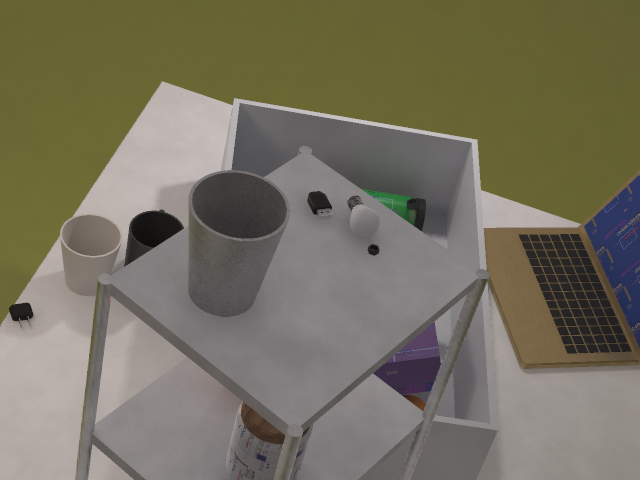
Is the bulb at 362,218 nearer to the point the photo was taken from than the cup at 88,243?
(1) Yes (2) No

(1) Yes

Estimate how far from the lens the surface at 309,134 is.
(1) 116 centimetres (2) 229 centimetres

(2) 229 centimetres

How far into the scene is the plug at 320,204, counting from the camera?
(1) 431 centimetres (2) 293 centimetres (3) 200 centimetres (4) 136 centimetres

(4) 136 centimetres

